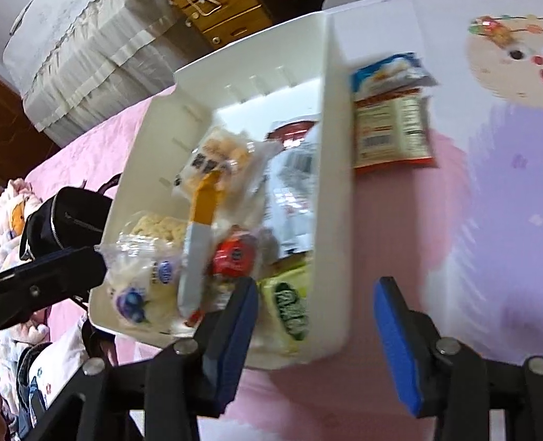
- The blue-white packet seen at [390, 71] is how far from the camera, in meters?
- about 0.275 m
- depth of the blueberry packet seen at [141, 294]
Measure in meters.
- about 0.240 m
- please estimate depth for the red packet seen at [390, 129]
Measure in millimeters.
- about 262 mm
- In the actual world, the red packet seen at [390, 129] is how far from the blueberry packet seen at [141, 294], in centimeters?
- about 25.3 cm
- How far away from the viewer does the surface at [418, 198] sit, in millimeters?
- about 241 mm
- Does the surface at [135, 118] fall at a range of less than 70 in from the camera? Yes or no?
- yes
